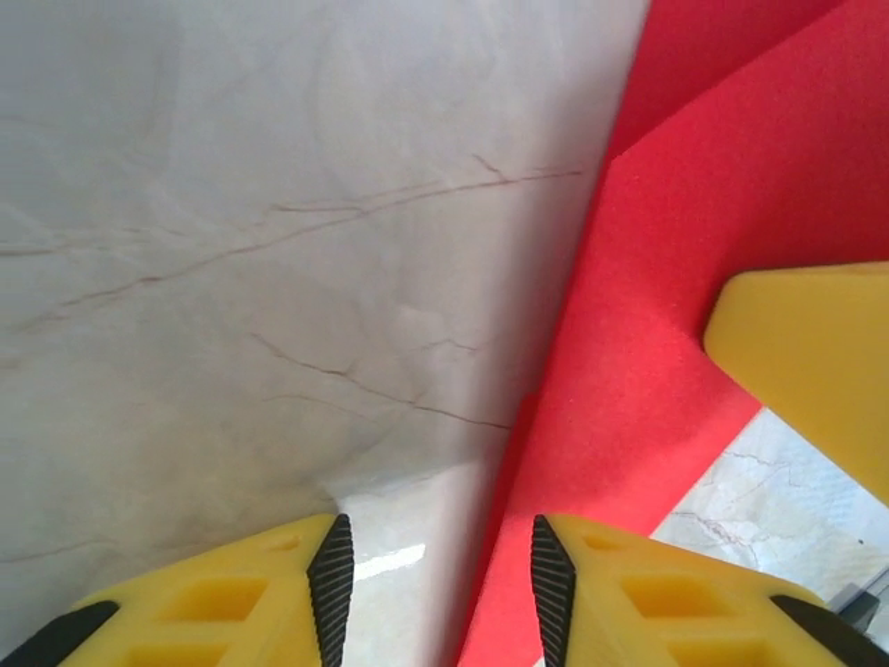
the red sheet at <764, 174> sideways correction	5 cm right
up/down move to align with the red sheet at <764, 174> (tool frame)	6 cm up
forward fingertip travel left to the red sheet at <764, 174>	2 cm
